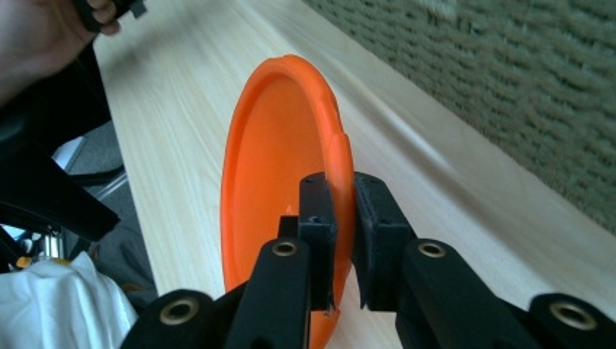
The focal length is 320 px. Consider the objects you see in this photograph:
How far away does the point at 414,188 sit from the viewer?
203 millimetres

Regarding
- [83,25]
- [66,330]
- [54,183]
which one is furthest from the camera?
[54,183]

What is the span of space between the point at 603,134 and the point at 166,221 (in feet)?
0.923

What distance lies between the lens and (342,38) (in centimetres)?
29.0

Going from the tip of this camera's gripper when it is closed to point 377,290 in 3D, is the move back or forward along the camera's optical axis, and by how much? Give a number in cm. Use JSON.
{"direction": "back", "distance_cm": 3.6}

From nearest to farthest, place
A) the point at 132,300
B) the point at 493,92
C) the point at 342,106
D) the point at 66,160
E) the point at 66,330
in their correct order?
the point at 493,92 → the point at 342,106 → the point at 66,330 → the point at 132,300 → the point at 66,160

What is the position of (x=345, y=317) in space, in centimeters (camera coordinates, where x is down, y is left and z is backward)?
(8.3, -2.2, -18.3)

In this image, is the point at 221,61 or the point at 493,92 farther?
the point at 221,61

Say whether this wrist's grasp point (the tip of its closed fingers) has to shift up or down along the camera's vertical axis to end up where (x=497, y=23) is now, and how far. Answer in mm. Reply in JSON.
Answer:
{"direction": "up", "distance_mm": 73}

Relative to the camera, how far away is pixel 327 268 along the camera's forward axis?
0.077 meters

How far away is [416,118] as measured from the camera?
0.225 metres

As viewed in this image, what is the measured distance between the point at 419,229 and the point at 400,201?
2.1cm

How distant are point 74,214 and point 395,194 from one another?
498 mm

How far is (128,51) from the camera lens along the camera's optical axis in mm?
426

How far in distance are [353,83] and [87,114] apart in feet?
4.679

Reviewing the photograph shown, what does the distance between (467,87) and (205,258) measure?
0.210 metres

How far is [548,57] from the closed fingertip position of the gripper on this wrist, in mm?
105

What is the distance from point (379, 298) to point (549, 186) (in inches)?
6.06

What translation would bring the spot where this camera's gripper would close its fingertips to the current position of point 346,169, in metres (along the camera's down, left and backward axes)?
(-0.008, -0.003, 0.018)

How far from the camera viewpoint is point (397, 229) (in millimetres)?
73

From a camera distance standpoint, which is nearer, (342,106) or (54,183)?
(342,106)

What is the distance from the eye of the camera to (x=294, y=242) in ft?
0.237

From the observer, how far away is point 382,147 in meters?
0.224

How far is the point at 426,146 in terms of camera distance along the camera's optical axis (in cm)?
21.3

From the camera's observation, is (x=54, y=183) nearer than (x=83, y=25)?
No

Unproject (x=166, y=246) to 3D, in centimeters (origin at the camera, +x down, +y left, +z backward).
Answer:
(5.8, 11.4, -25.4)

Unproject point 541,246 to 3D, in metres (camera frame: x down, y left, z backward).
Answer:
(0.038, -0.123, -0.165)
